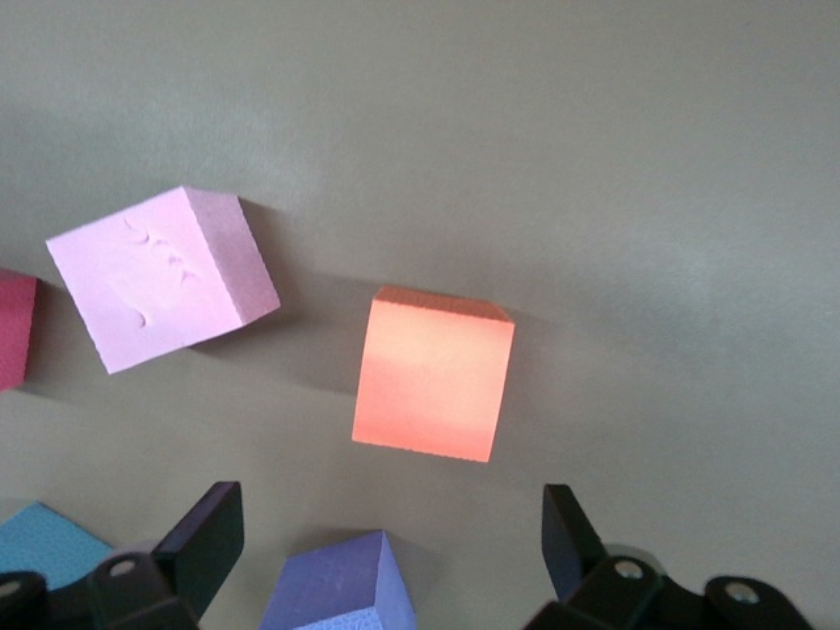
The Euclidean distance from the gripper fingertips to the light blue block at column 45, row 544 is 9.0 inches.
On the wrist cam picture, the orange cube at column 436, row 348 is away from where the fingers aim, vertically, by 1.8 inches up.
According to the wrist camera, the purple block at column 345, row 584 sits relative to the claw's center line at 3.1 inches down.
The left-right offset of the orange cube at column 436, row 348 with respect to the end effector is 0.6 inches to the right.
Seen from the hand camera, aiming at the pink cube at column 164, row 274 calls for a shift up.
To be in line with the purple block at column 345, row 584, the fingertips should slide 1.1 inches to the left.
